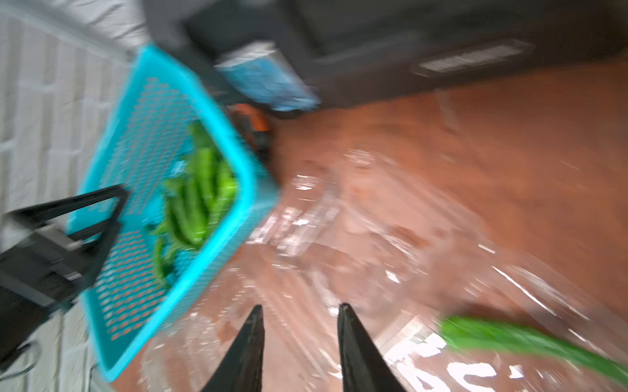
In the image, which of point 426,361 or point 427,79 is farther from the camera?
point 426,361

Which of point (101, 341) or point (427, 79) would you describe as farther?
point (101, 341)

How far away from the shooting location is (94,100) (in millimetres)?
521

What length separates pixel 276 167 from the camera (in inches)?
11.66

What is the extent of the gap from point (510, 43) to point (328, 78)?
0.361ft

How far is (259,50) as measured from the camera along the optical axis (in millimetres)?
141

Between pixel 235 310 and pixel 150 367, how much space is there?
0.858 ft

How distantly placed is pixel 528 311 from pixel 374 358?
0.632 feet

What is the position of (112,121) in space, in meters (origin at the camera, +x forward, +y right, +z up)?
(0.305, -0.270, 0.095)

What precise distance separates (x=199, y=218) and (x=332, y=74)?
235mm

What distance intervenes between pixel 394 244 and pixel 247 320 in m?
0.177

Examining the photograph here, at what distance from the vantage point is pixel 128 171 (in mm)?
358

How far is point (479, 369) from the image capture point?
0.613 feet

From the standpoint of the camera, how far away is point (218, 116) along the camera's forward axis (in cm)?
19.5

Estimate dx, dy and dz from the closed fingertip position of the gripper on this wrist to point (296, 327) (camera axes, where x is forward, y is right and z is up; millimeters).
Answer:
(176, -14, -103)

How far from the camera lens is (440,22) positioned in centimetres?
11.6

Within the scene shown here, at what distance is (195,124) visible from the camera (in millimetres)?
324

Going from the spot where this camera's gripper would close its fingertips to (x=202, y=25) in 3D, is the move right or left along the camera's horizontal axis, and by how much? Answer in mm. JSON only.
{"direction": "left", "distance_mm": 62}

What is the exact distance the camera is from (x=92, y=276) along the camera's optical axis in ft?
0.654

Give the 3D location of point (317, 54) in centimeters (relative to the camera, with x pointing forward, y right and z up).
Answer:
(14.4, 0.6, 8.5)

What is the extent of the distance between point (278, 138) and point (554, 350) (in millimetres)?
315

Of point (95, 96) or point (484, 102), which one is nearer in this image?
point (484, 102)

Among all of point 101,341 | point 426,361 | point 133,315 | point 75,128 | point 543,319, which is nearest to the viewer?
point 543,319

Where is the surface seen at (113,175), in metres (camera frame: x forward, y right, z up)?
(0.348, -0.307, 0.028)

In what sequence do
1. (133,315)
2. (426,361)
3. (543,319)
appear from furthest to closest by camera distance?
(133,315), (426,361), (543,319)

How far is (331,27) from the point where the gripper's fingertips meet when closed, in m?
0.144

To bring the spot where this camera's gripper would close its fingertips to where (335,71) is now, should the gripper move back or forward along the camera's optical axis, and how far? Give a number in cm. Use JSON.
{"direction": "forward", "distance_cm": 6.1}
